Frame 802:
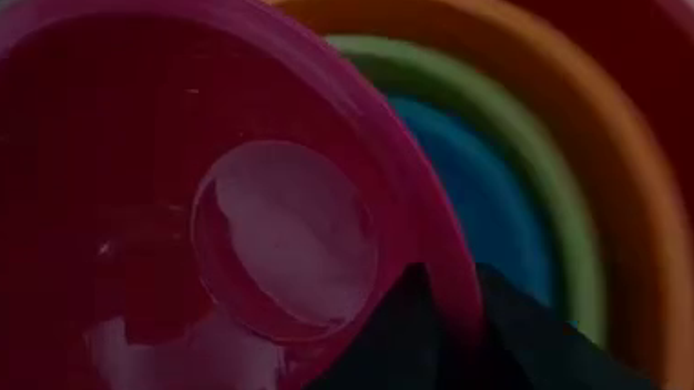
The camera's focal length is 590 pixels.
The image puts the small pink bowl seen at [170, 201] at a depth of 13 cm.
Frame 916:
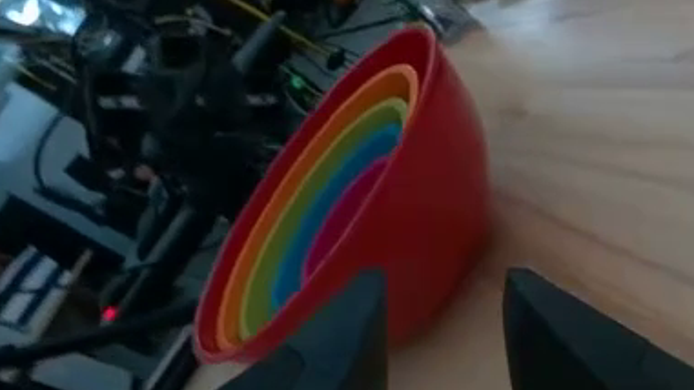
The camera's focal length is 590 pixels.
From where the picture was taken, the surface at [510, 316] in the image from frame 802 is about 8 cm away.
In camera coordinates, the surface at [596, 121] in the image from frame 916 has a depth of 34 cm.
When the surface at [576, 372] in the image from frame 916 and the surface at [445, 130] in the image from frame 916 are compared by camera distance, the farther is the surface at [445, 130] in the image from frame 916.
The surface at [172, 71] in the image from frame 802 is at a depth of 11 cm.
